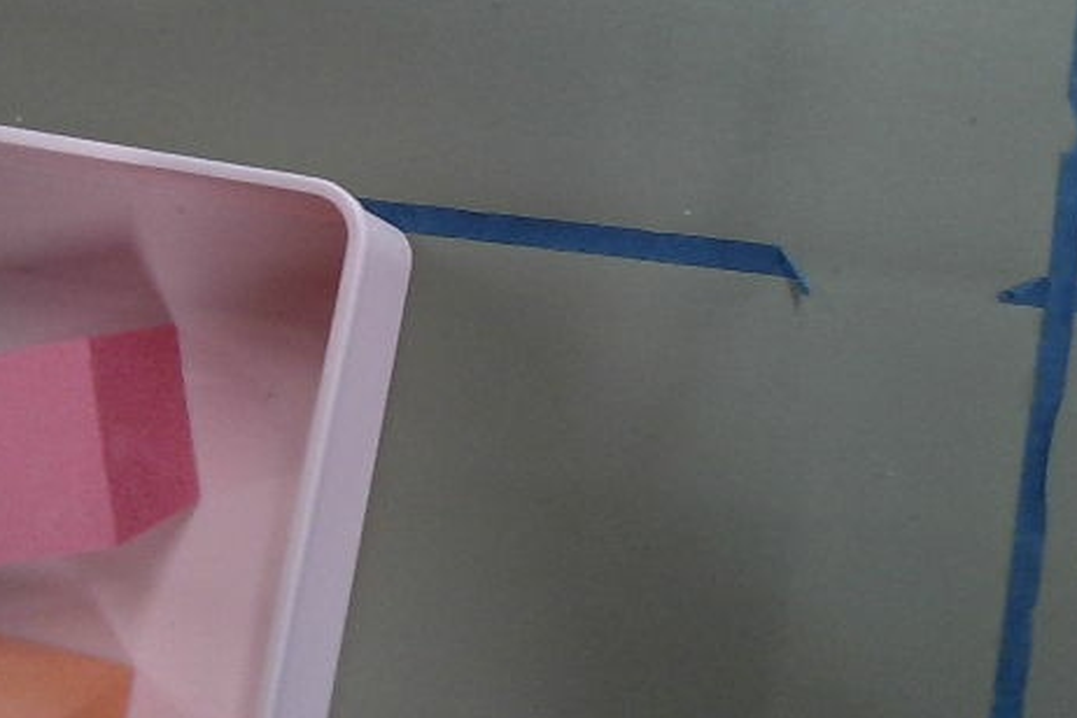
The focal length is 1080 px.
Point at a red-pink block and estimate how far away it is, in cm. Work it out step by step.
Position in the image: (43, 453)
Edges: (31, 348), (61, 554)
Apparent size = sqrt((61 - 31)^2 + (554 - 348)^2) = 208 px
Actual size ≈ 6.0 cm
Depth = focal length * actual size / apparent size = 1080 * 6.0 / 208 = 31.2 cm
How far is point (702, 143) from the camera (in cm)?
35.9
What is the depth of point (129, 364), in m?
0.33
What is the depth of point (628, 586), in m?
0.36
